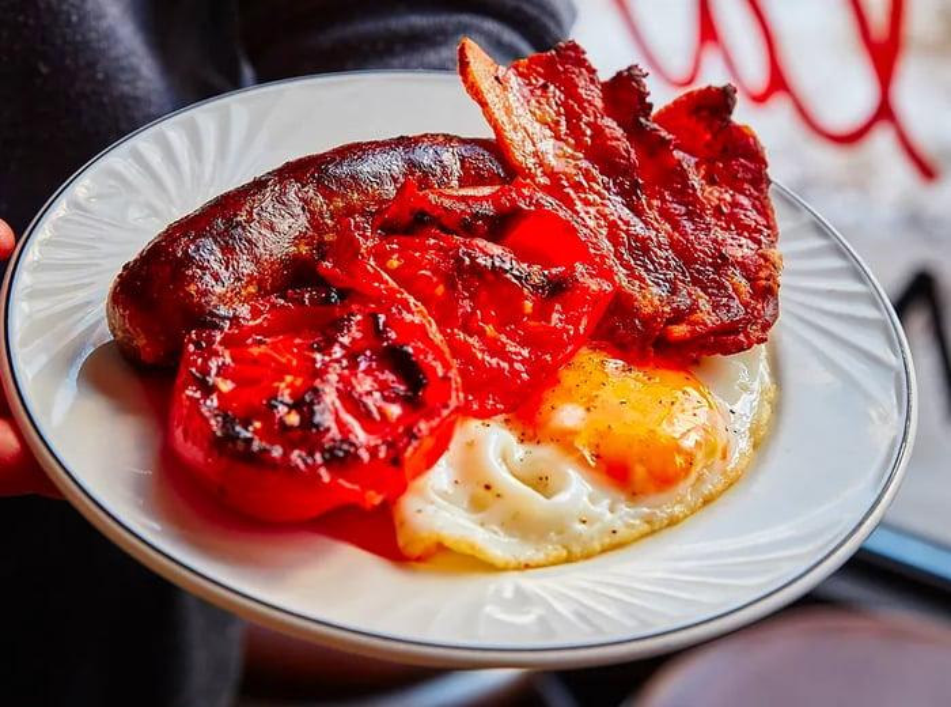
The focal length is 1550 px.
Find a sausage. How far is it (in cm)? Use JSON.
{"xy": [272, 237], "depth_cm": 40.2}
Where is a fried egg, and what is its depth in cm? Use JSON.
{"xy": [591, 461], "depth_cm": 39.8}
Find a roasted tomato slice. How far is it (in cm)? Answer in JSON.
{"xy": [314, 403], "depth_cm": 36.9}
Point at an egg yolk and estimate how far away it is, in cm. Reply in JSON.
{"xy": [631, 420], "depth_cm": 40.3}
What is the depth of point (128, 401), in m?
0.389
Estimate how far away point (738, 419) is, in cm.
42.1
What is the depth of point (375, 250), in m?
0.404
